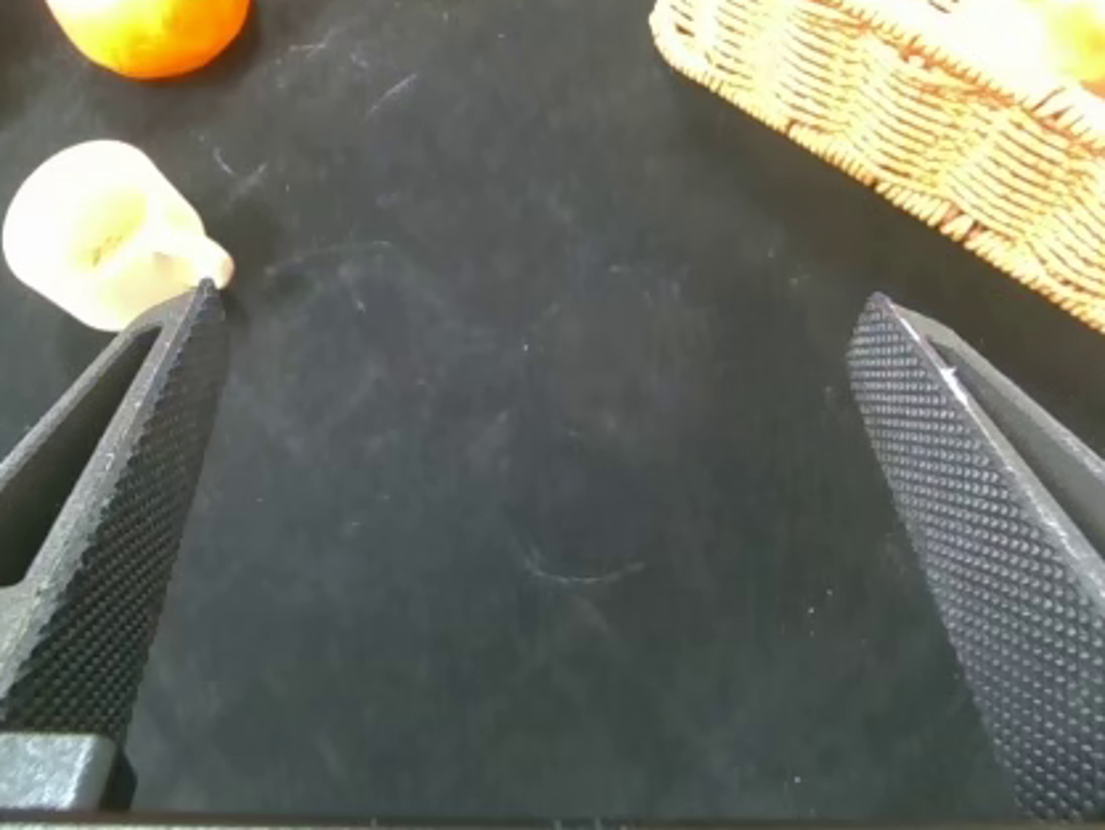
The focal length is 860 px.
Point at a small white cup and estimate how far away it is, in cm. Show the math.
Position in the image: (107, 239)
Endpoints: (51, 301), (174, 188)
Span in pixels = sqrt((174 - 51)^2 + (301 - 188)^2) = 167 px
Physical span: about 5.3 cm
Distance = focal length * physical span / span in pixels = 860 * 5.3 / 167 = 27.3 cm
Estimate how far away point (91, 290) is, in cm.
27.3
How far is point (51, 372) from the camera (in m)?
0.301
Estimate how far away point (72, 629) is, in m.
0.083
